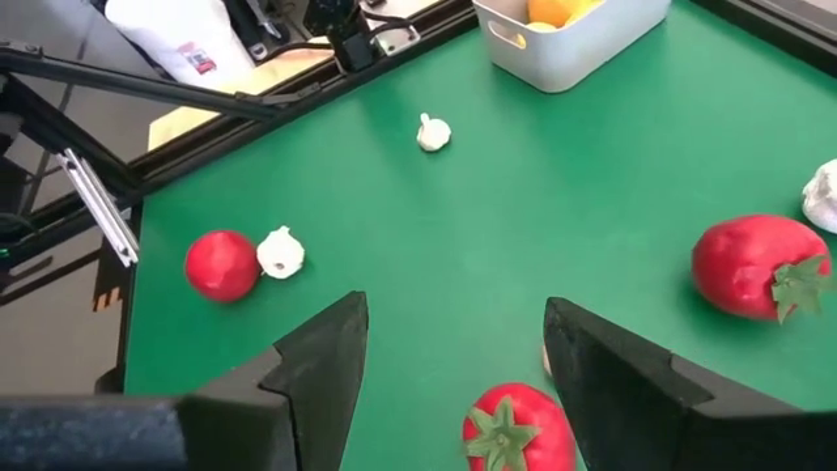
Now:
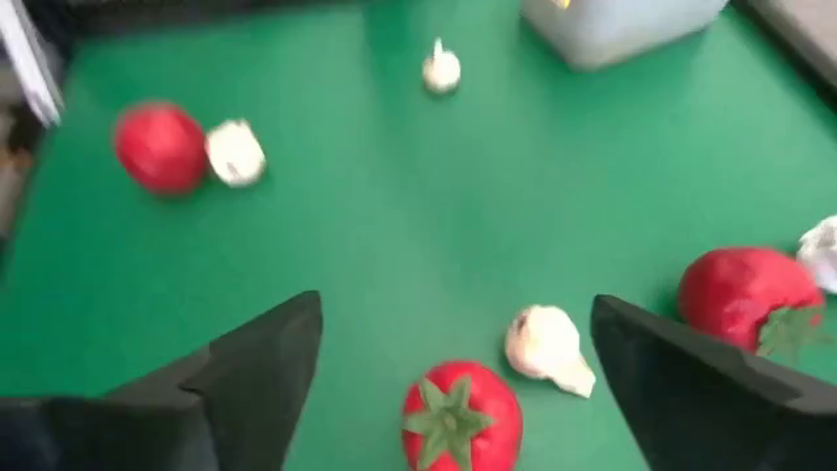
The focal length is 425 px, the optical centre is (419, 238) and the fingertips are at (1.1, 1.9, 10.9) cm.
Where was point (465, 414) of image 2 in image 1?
[513, 430]
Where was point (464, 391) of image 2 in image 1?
[509, 411]
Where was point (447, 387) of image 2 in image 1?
[494, 411]
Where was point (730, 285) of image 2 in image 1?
[732, 256]
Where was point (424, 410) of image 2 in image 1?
[479, 435]
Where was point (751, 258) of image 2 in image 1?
[745, 227]
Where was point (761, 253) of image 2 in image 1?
[754, 219]
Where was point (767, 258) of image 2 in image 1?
[759, 223]
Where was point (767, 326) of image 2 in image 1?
[776, 286]
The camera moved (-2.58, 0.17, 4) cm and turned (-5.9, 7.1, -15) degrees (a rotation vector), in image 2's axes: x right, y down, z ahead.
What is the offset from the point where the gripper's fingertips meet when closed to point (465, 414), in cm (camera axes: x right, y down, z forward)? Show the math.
Match in image 1: (513, 430)
Lens distortion: small
With the camera's turn undone = (513, 430) rotated by (5.9, -7.1, 15) degrees = (413, 388)
Parallax in x = 413 - 465 = -52 px
Pixels from centre = 413 - 419 = -6 px
Depth = (focal length * move right - pixels from centre * move ahead) / parallax = (425 * (-2.58) - (-6) * 4) / (-52) = (-1096.5 - (-24)) / (-52) = -1072.5 / (-52) = 20.6 cm
Right of the camera = (x - centre x) * depth / focal length = (465 - 419) * 20.6 / 425 = 2.2 cm
Down from the camera = (y - centre y) * depth / focal length = (414 - 238) * 20.6 / 425 = 8.5 cm
From the fingertips = (right, down, depth) - fingertips = (2.2, 8.5, 20.6) - (1.1, 1.9, 10.9) = (1.1, 6.6, 9.7) cm
Between the fingers? no
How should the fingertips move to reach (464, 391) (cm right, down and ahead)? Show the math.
Match in image 1: (509, 411)
Lens distortion: small
With the camera's turn undone = (509, 411) rotated by (5.9, -7.1, 15) degrees = (414, 370)
Parallax in x = 414 - 464 = -50 px
Pixels from centre = 414 - 419 = -5 px
Depth = (focal length * move right - pixels from centre * move ahead) / parallax = (425 * (-2.58) - (-5) * 4) / (-50) = (-1096.5 - (-20)) / (-50) = -1076.5 / (-50) = 21.5 cm
Right of the camera = (x - centre x) * depth / focal length = (464 - 419) * 21.5 / 425 = 2.3 cm
Down from the camera = (y - centre y) * depth / focal length = (391 - 238) * 21.5 / 425 = 7.7 cm
From the fingertips = (right, down, depth) - fingertips = (2.3, 7.7, 21.5) - (1.1, 1.9, 10.9) = (1.2, 5.8, 10.6) cm
Between the fingers? no
